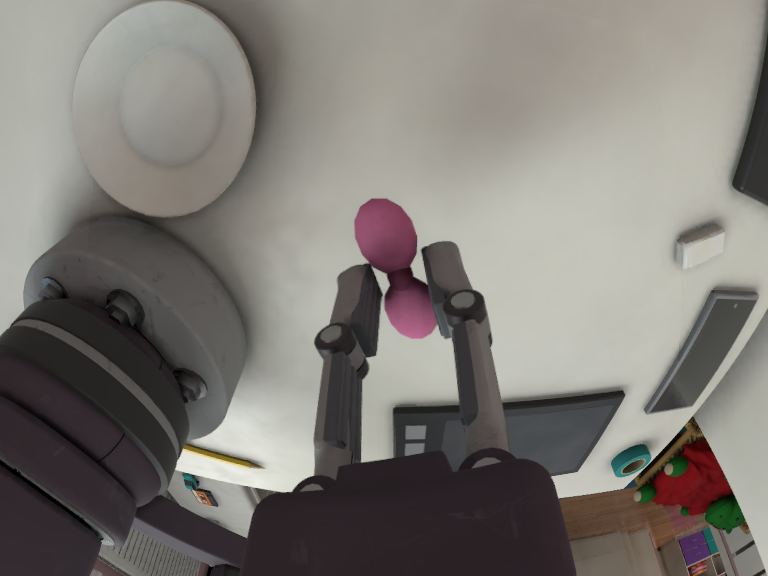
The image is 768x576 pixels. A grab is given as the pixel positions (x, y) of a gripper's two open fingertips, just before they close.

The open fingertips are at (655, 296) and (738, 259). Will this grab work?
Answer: No

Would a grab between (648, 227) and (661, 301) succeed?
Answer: No

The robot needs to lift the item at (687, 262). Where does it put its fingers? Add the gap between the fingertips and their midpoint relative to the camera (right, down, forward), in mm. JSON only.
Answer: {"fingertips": [[695, 267], [697, 215]], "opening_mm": 42, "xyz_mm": [211, -30, 192]}

